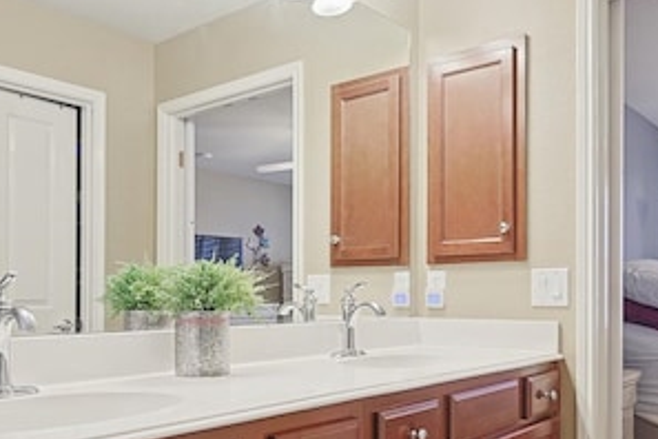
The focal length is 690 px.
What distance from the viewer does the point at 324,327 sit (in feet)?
6.81

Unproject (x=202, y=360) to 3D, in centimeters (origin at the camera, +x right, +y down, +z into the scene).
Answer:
(-28, 32, 151)

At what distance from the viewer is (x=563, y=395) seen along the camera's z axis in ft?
6.90

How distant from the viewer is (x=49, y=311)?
4.73ft

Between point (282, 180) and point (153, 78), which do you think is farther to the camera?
point (282, 180)

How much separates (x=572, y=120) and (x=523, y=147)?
164 millimetres

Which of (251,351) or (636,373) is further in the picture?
(636,373)

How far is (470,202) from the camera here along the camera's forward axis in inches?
92.0

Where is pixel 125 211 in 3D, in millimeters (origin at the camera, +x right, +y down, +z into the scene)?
(-480, -14, 1628)

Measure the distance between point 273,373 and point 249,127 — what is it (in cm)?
75

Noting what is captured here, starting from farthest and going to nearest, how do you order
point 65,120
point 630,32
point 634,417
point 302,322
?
point 630,32 → point 634,417 → point 302,322 → point 65,120

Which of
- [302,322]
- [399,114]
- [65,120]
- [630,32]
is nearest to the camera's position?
[65,120]

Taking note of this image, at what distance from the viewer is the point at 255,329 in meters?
1.84

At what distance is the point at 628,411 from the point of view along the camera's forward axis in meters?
2.82

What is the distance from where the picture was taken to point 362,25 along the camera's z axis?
2368 millimetres

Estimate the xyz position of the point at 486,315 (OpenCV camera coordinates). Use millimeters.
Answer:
(522, 326, 2292)

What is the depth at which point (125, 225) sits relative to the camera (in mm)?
1620

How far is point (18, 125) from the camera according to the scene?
146 centimetres

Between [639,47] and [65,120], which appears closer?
[65,120]

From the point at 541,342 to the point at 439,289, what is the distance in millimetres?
410

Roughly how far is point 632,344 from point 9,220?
275cm

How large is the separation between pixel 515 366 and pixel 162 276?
3.15 ft

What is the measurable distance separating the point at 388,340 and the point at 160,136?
104 cm
